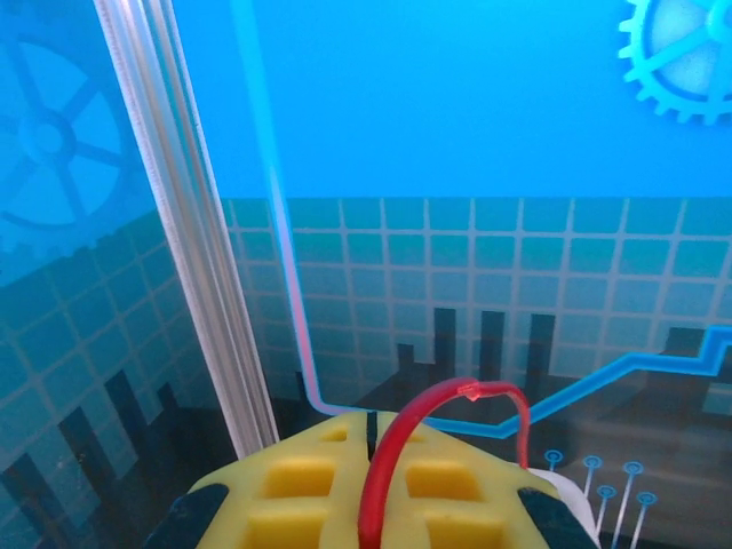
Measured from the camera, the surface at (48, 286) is 300mm away.
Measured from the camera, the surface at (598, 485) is 456mm away.
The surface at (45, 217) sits 295mm from the camera.
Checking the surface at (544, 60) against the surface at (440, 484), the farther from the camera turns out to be the surface at (544, 60).
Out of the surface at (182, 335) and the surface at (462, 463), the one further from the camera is the surface at (182, 335).
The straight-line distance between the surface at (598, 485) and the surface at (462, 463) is 486mm.
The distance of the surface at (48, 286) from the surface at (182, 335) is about 145mm.
